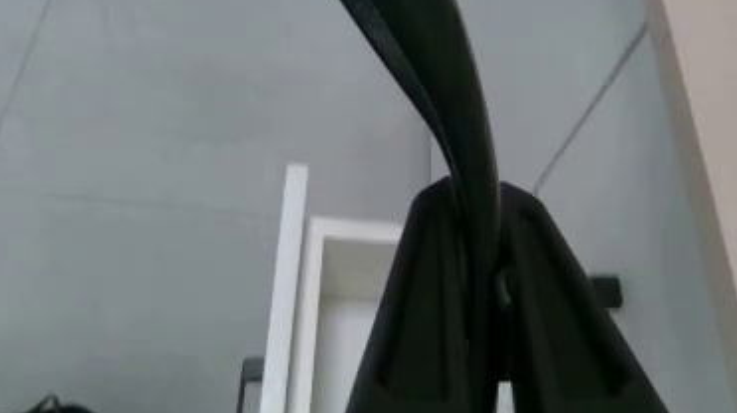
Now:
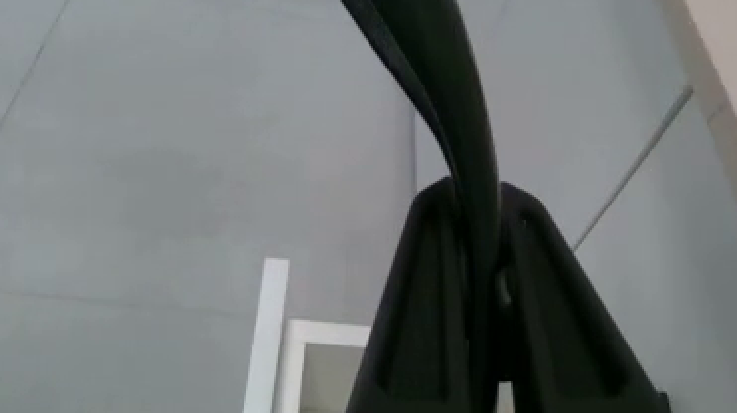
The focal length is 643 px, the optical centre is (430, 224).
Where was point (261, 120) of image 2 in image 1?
[278, 28]
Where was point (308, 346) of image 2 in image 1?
[327, 240]
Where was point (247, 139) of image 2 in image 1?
[266, 49]
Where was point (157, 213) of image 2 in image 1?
[185, 121]
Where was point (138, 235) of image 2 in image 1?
[168, 142]
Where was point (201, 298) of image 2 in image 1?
[230, 201]
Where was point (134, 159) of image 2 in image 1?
[159, 69]
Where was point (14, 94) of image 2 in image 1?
[42, 5]
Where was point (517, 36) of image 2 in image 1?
out of view
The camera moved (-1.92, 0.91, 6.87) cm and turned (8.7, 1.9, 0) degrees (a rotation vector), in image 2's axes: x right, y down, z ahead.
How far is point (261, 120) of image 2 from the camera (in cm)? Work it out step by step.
Match in image 1: (278, 28)
Lens distortion: small
Corrected for the turn = (278, 28) rotated by (-8.7, -1.9, 0) degrees = (261, 130)
Disparity in y = 130 - 120 = 10 px
Pixels from centre = 130 - 224 = -94 px
Depth = (focal length × move down - pixels from centre × move ahead) / disparity = (643 × 0.91 - (-94) × 6.87) / 10 = (585.13 - (-645.78)) / 10 = 1230.91 / 10 = 123.1 cm
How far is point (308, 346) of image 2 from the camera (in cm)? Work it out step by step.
Match in image 1: (327, 240)
Lens distortion: small
Corrected for the turn = (327, 240) rotated by (-8.7, -1.9, 0) degrees = (303, 339)
Disparity in y = 339 - 346 = -7 px, too small to triangulate
Depth by eye ≈ 48.5 cm
